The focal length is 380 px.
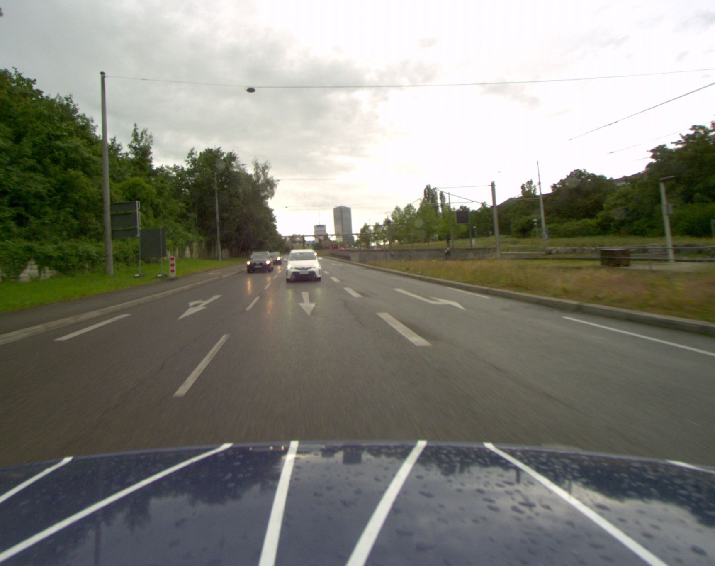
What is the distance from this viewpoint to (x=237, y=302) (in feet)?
38.5

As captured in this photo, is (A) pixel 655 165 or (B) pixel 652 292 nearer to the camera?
(B) pixel 652 292

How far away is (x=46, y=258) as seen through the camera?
15506 millimetres

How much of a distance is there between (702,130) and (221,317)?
6987 cm

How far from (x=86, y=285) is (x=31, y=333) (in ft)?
29.0

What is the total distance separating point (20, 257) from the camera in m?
13.8

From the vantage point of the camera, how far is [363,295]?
45.9ft

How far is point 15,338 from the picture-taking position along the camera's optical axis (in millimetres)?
6561

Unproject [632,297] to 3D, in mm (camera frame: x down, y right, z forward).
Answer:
(249, 5824, 9469)

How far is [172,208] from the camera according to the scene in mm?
38966

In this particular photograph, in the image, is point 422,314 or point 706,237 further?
point 706,237

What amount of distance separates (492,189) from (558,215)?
54000 millimetres

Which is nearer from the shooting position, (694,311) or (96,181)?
(694,311)

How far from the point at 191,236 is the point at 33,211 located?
846 inches

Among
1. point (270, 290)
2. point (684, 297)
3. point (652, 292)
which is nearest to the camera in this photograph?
point (684, 297)

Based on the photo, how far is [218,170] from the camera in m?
50.0

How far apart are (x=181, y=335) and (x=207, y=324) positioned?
1.11 metres

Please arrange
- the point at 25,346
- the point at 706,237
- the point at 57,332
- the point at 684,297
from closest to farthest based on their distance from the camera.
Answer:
the point at 25,346, the point at 57,332, the point at 684,297, the point at 706,237

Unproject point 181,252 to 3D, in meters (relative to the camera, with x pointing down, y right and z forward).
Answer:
(-3.08, -18.30, 36.18)

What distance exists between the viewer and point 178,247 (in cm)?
3537

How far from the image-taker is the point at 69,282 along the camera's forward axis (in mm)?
15490

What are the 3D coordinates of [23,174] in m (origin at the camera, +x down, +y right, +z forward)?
(-5.88, -18.39, 17.51)

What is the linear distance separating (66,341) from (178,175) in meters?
50.4
